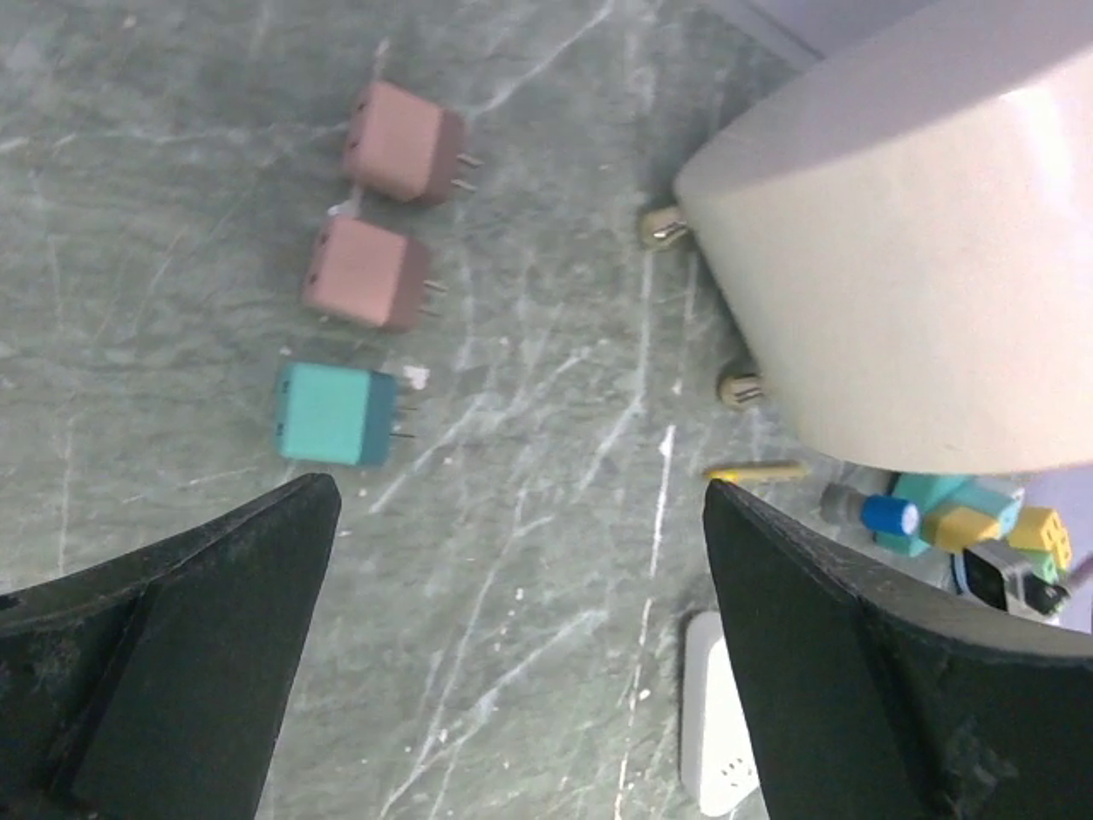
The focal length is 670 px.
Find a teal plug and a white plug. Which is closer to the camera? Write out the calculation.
Teal plug: pixel (335, 410), depth ≈ 28.0 cm
White plug: pixel (719, 773), depth ≈ 45.9 cm
Depths: 28.0 < 45.9
Closer: teal plug
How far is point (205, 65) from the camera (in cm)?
26.8
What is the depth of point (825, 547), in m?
0.103
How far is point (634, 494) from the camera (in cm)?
41.7
